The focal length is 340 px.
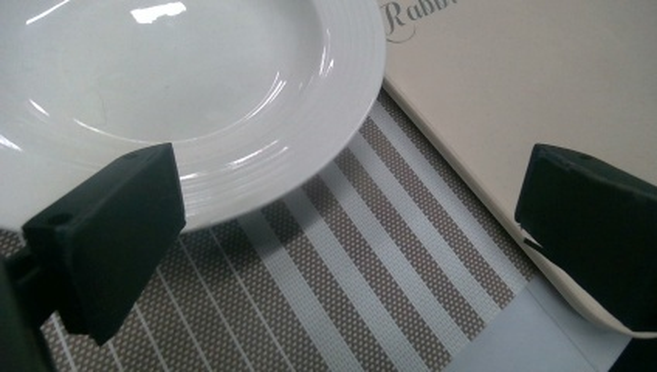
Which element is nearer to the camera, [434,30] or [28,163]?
[28,163]

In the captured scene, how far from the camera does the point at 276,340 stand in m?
0.134

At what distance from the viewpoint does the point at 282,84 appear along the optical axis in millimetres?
173

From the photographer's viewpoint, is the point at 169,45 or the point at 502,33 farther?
the point at 502,33

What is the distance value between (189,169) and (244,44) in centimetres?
9.0

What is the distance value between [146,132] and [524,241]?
0.613ft

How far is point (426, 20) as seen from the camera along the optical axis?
0.732ft

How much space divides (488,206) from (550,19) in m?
0.171

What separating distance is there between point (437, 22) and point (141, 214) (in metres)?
0.222

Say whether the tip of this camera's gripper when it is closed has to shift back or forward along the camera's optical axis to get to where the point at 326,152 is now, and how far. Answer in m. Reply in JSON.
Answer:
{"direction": "forward", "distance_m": 0.026}

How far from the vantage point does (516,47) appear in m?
0.225

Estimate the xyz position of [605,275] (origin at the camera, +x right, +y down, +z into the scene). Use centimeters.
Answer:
(5.7, 1.8, 6.9)

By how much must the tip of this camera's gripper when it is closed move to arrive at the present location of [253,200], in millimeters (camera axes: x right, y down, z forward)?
(-31, 10, 12)

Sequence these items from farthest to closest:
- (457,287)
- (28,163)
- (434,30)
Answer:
(434,30), (457,287), (28,163)

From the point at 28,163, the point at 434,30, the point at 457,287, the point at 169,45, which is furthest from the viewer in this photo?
the point at 434,30

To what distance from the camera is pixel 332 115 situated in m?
0.145

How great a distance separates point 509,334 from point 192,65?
0.201m

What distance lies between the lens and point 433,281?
15.5 cm

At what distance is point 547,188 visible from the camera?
7.8 cm

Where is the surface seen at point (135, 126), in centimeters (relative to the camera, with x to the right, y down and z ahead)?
(-9.0, -2.8, 15.5)

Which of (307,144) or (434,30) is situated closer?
(307,144)

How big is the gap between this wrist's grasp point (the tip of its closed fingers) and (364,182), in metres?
0.064

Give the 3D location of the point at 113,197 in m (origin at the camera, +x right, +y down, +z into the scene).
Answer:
(-0.040, 0.002, 0.062)

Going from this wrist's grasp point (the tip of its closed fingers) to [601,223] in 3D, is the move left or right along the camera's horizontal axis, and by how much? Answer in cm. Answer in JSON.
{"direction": "right", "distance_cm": 5.1}

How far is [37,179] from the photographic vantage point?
11.5cm

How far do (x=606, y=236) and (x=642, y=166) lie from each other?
190 millimetres

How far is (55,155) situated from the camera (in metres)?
0.127
